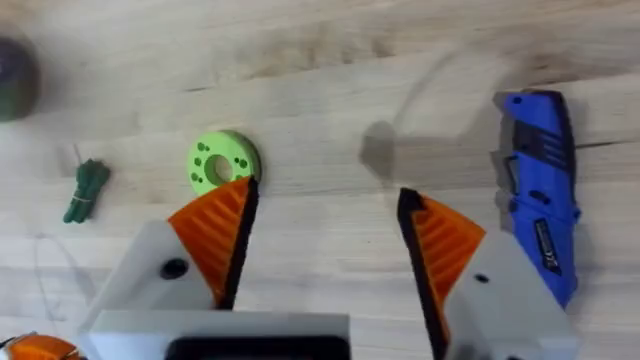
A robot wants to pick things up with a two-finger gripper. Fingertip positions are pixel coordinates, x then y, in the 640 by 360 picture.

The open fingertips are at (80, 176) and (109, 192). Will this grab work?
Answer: Yes

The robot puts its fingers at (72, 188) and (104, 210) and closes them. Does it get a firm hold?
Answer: Yes

